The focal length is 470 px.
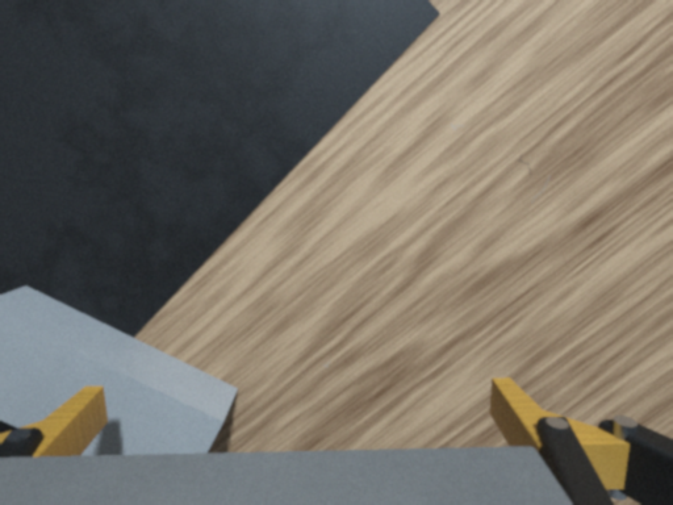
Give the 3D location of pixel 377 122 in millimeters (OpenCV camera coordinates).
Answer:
(14, -44, 158)

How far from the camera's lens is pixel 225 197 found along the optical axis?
0.161m

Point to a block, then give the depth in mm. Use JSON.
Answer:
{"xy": [126, 367], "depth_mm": 150}

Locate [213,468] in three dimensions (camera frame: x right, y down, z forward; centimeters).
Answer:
(-1.6, 2.9, 6.2)

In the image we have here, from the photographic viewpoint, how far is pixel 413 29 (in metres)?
0.153

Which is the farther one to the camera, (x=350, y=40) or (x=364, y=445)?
(x=364, y=445)

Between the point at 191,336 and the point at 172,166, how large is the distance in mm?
60

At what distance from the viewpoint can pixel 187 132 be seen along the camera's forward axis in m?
0.157

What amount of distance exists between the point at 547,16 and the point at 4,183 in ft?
0.620

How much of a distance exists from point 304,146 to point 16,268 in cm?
10.9

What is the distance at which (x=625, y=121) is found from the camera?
0.522 ft

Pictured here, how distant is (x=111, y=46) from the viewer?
0.499 feet

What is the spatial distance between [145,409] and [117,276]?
0.155 ft

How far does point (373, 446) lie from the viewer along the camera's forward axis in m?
0.177

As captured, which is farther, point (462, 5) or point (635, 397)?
point (635, 397)

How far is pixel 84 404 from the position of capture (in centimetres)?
12.0

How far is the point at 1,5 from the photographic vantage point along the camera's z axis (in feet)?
0.491
